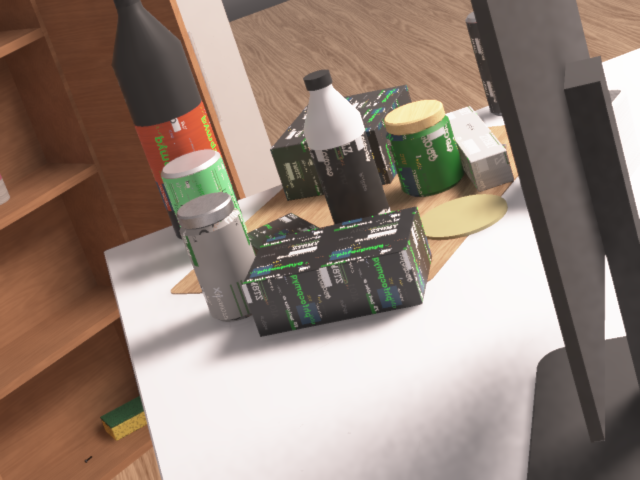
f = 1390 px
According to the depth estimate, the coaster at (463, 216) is 1.5 m from the camera.
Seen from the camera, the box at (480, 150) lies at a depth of 1.6 m.
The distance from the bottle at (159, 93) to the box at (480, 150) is 0.4 m.
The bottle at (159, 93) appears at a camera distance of 1.7 m.
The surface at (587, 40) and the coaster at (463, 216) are 2.9 m apart.
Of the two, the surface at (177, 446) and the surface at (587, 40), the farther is the surface at (587, 40).
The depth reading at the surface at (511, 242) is 1.4 m.
